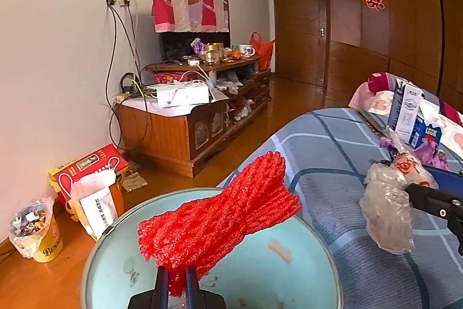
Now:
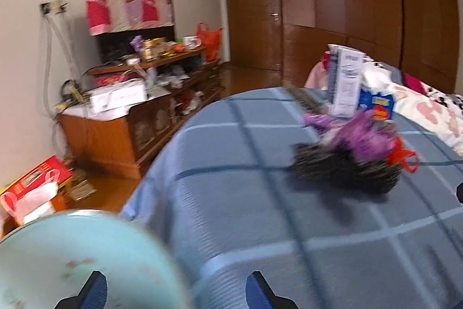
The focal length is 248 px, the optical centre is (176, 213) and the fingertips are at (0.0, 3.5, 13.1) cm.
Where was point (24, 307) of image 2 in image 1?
[137, 278]
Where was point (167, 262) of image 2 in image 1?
[314, 237]
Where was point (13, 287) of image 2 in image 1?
[134, 258]
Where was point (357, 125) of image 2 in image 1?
[425, 152]
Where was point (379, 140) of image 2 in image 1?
[440, 165]
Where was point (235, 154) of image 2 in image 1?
[336, 161]
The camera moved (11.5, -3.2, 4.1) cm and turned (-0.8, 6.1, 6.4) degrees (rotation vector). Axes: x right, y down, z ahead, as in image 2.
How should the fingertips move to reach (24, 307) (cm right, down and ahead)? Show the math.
Same point in image 1: (137, 278)
Lens distortion: too large to triangulate
Depth by eye ≈ 24.3 cm
Right of the camera ≈ -18.3 cm
Down from the camera ≈ 11.4 cm
Offset = (right, down, depth) - fingertips = (-18.3, 11.4, 24.3) - (0.0, 3.5, 13.1) = (-18.3, 7.9, 11.2) cm
Between the fingers? no
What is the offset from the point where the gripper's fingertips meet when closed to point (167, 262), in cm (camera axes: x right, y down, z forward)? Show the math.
Same point in image 1: (314, 237)
Lens distortion: too large to triangulate
Depth by eye ≈ 18.4 cm
Right of the camera = (x - centre x) × depth / focal length = (167 - 176) × 18.4 / 248 = -0.7 cm
Down from the camera = (y - centre y) × depth / focal length = (262 - 213) × 18.4 / 248 = 3.6 cm
Offset = (right, down, depth) - fingertips = (-0.7, 3.6, 18.4) - (0.0, 3.5, 13.1) = (-0.7, 0.1, 5.3) cm
Between the fingers? no
